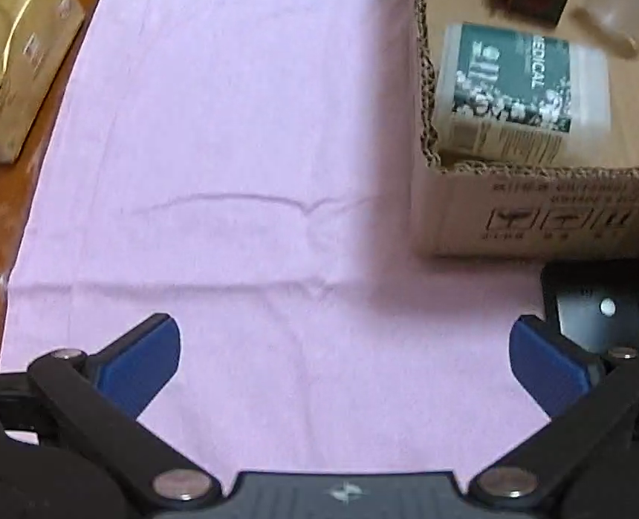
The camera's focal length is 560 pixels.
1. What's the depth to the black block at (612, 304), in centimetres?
Somewhere near 23.4 cm.
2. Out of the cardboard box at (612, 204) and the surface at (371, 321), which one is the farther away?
Probably the surface at (371, 321).
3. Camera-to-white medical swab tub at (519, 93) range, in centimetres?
About 22.7 cm.
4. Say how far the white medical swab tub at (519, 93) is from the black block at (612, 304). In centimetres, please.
Looks like 10.8 cm.
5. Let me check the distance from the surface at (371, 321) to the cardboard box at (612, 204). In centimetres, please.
roughly 11.7 cm
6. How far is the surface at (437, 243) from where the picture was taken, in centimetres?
Looks like 23.7 cm.
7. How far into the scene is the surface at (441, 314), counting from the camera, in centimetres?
Roughly 24.7 cm.
